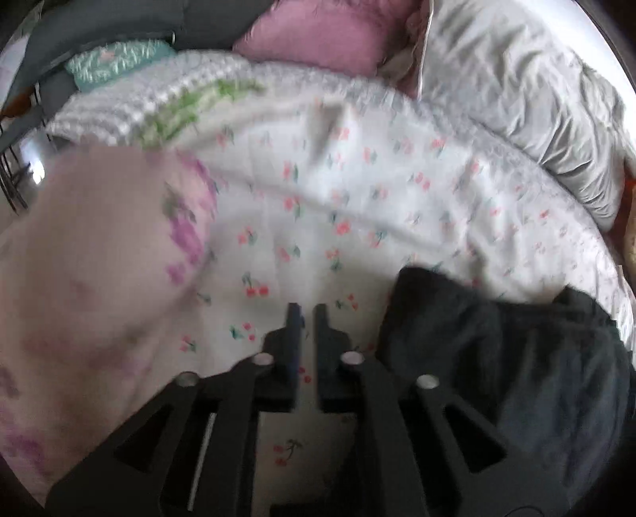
[request] Camera distance of pixel (443, 69)?
[reply] 27.6 cm
[request] Compute the depth of pixel (305, 241) in camera coordinates.
[reply] 15.2 cm
[request] More than 6 cm between the camera and pixel (338, 248)? Reply YES or NO.
[reply] YES
[request] Pixel (505, 138) or pixel (208, 379): which one is nearer the camera?
[reply] pixel (208, 379)
[request] Pixel (304, 227) is how far from the camera?
[reply] 15.7 cm
[request] what is distance of pixel (268, 434) to the camera
[reply] 9.8 cm
